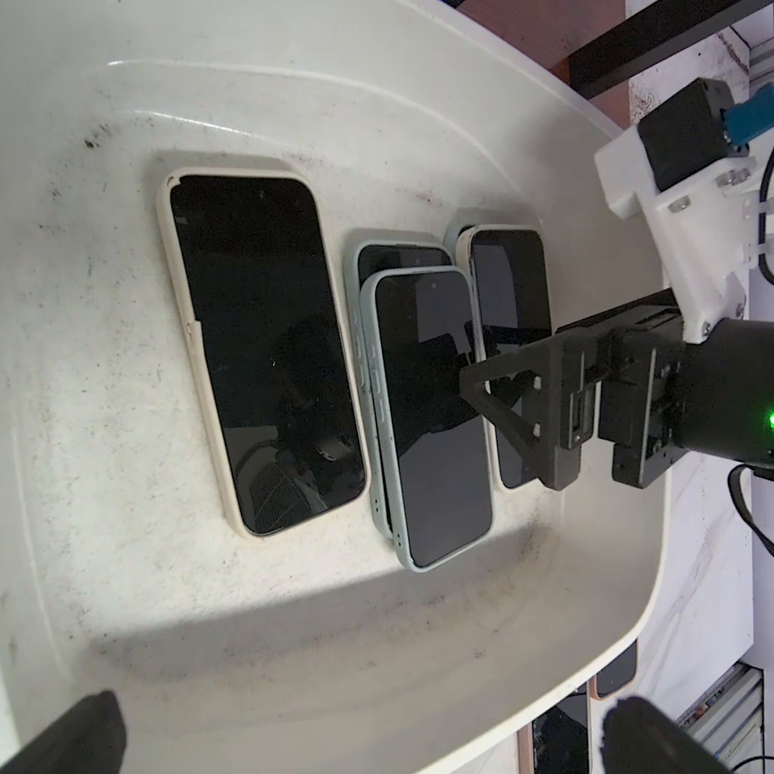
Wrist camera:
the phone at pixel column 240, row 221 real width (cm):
7
